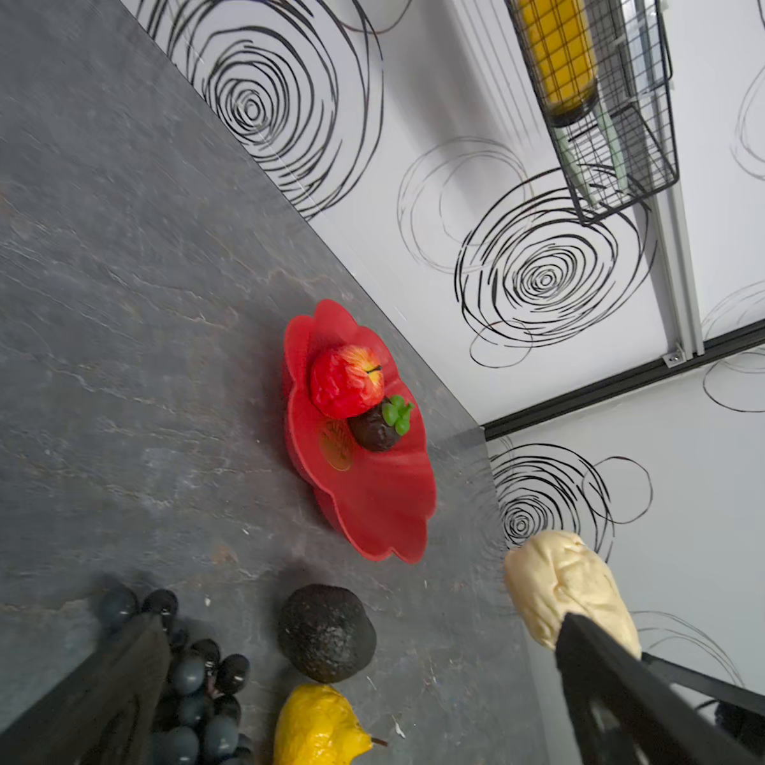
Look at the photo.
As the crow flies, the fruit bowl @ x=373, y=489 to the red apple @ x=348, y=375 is 13.4 centimetres.
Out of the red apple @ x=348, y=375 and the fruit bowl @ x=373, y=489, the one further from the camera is the fruit bowl.
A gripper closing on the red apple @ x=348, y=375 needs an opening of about 7.3 centimetres.
